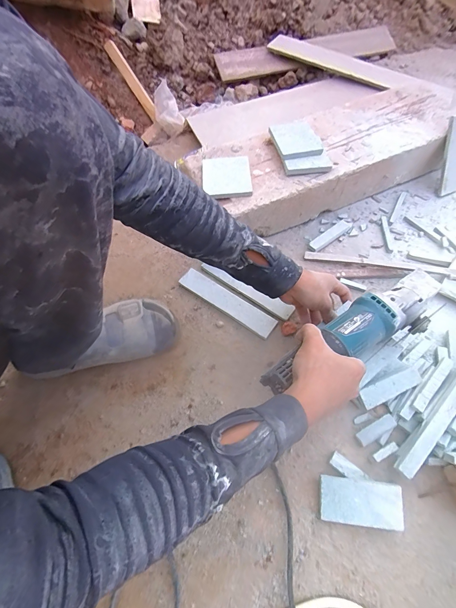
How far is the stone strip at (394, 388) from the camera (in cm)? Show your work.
Endpoints: (361, 402), (419, 373)
Physical size ≈ 9.7 cm
Apparent size = √((419 - 361)² + (402 - 373)²) = 65 px
Focal length ≈ 290 px
Depth = focal length × physical size / apparent size = 290 × 9.7 / 65 = 43.3 cm
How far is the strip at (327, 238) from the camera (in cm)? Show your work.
Endpoints: (310, 250), (350, 222)
Physical size ≈ 10.1 cm
Apparent size = √((350 - 310)² + (250 - 222)²) = 49 px
Depth = focal length × physical size / apparent size = 290 × 10.1 / 49 = 59.8 cm
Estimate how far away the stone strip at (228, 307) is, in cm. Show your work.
Endpoints: (183, 274), (272, 331)
Physical size ≈ 19.5 cm
Apparent size = √((272 - 183)² + (331 - 274)²) = 106 px
Depth = focal length × physical size / apparent size = 290 × 19.5 / 106 = 53.3 cm
